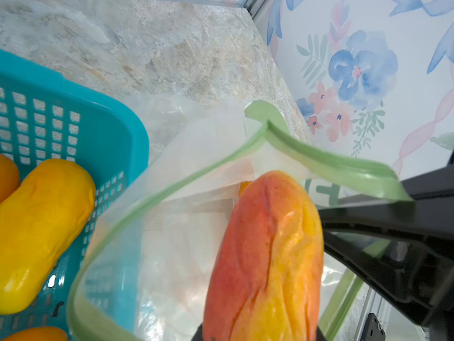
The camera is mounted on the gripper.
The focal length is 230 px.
The basket at (44, 101) is how far from the camera? A rough figure will do.
=> 17 centimetres.
How much lateral travel brings the tool tip in line with the basket at (44, 101)? A rough figure will do.
=> Left by 16 centimetres.
In this wrist-cam shot, should you move up or down to point straight at the basket at (44, 101)?
=> Up.
